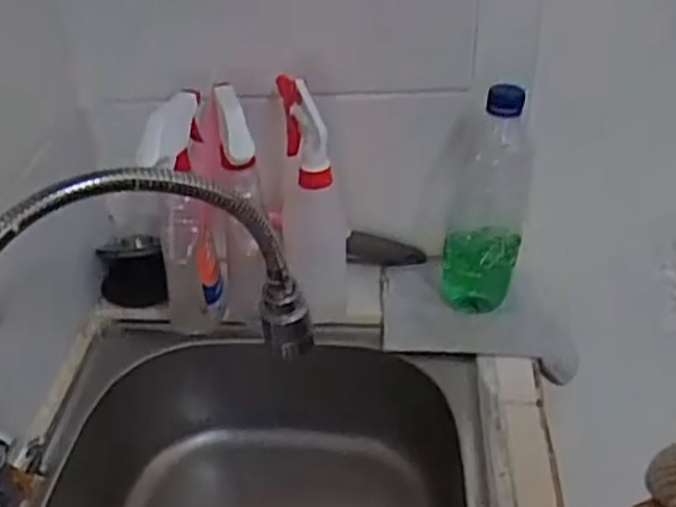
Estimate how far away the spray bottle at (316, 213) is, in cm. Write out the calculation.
Endpoints: (301, 78), (318, 322)
Real size ~ 24.2 cm
Size in pixels = sqrt((318 - 301)**2 + (322 - 78)**2) = 245 px
Focal length ~ 780 px
Depth = focal length * real size / size in pixels = 780 * 24.2 / 245 = 77.0 cm
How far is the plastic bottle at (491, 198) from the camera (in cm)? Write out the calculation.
Endpoints: (513, 83), (468, 313)
Real size ~ 22.6 cm
Size in pixels = sqrt((513 - 468)**2 + (313 - 83)**2) = 234 px
Depth = focal length * real size / size in pixels = 780 * 22.6 / 234 = 75.3 cm
